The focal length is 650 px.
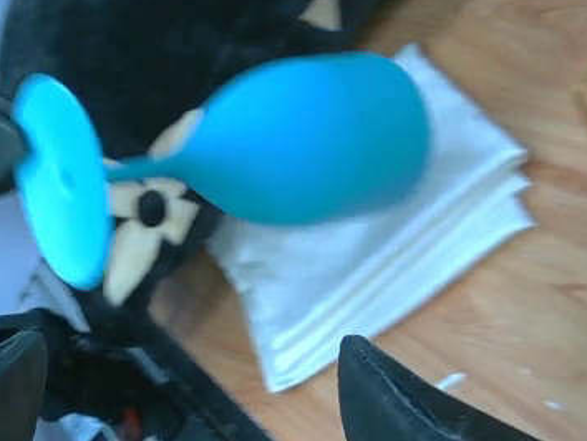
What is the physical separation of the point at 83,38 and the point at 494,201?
0.328 meters

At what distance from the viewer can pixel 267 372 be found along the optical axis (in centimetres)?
50.9

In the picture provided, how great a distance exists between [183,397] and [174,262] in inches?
5.59

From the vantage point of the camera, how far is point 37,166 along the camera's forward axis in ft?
0.789

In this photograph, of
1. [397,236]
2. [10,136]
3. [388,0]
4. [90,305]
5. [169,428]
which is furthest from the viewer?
[388,0]

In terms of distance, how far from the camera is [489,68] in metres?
0.507

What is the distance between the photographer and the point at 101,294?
0.510 meters

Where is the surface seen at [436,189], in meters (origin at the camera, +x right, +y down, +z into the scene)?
(0.099, -0.021, 0.469)

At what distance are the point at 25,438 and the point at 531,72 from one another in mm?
449

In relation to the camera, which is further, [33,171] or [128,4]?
[128,4]

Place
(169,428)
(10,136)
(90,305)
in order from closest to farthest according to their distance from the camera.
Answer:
1. (10,136)
2. (90,305)
3. (169,428)

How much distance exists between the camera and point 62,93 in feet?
0.692

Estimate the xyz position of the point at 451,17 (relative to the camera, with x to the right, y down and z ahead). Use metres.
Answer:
(0.126, -0.163, 0.551)

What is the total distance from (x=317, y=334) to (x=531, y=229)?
0.166m

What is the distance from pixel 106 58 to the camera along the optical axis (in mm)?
496

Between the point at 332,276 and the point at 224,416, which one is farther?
the point at 224,416

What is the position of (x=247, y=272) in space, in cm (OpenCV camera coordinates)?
(-3.9, 4.5, 54.8)

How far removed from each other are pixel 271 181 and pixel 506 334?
0.227 meters

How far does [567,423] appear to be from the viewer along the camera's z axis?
0.376 metres

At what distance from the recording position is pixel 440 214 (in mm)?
459

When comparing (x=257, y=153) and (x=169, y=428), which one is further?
(x=169, y=428)

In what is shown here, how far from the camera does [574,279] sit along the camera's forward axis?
407 mm

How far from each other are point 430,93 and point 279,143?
279mm
